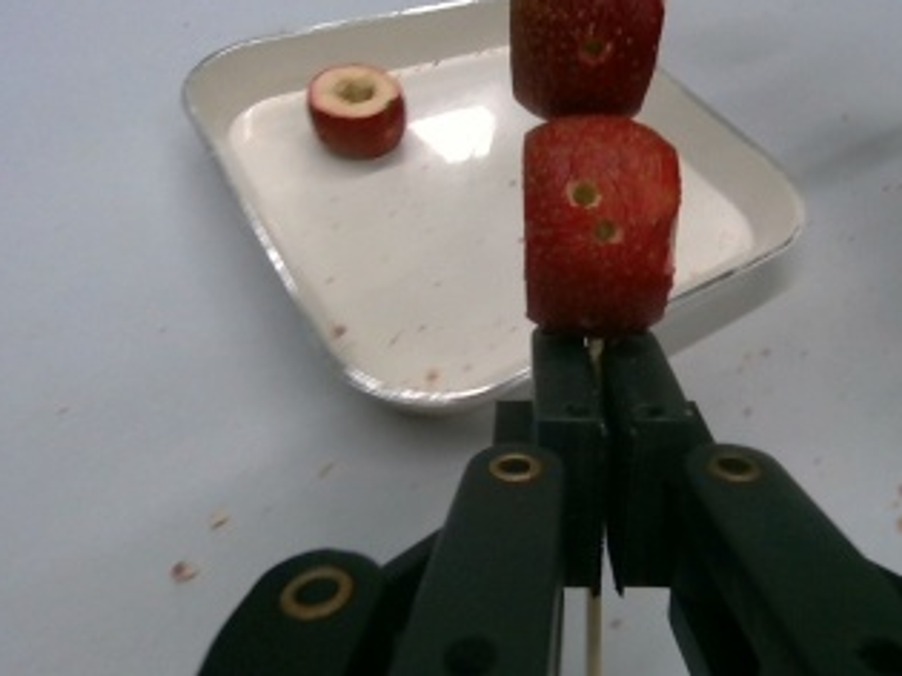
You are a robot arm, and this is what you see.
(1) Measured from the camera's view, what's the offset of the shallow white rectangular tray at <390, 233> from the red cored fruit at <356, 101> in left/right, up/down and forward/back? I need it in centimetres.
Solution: right by 1.4, down by 4.4, back by 1.6
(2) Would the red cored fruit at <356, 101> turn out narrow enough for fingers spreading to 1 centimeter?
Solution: No.
